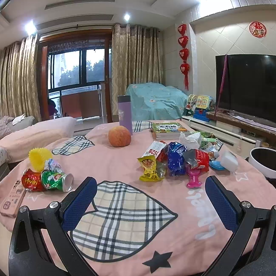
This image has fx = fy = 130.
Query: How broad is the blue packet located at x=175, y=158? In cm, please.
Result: 4.5 centimetres
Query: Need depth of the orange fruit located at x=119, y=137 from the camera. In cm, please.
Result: 49.6 centimetres
